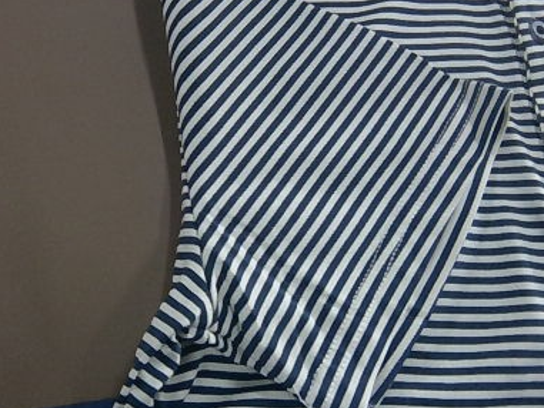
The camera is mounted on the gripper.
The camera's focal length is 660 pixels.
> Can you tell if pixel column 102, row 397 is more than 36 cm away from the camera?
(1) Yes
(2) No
2
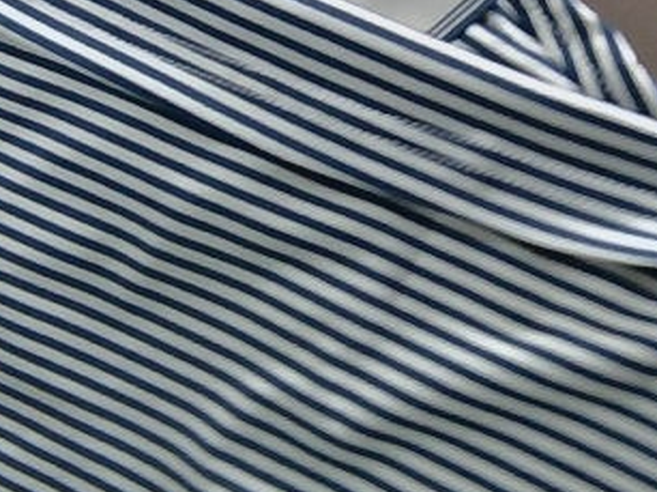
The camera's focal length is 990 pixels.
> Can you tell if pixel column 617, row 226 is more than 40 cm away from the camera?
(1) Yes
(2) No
2
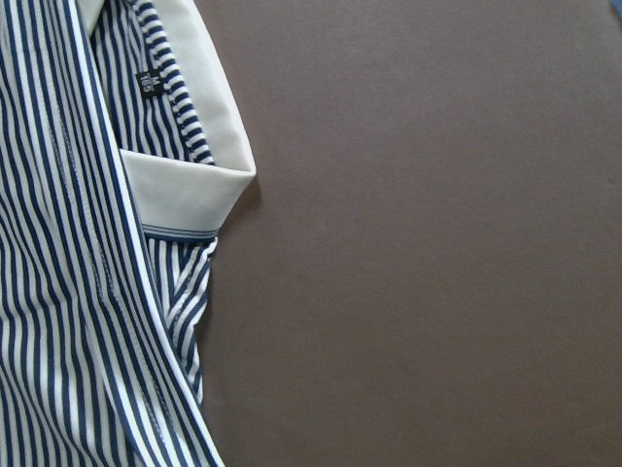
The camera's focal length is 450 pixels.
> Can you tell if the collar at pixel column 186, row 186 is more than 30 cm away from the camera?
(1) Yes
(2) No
2
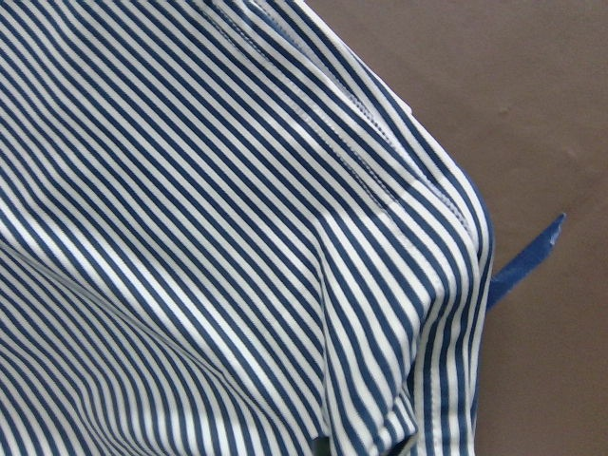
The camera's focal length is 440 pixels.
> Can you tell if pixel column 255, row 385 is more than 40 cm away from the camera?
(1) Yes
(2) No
2
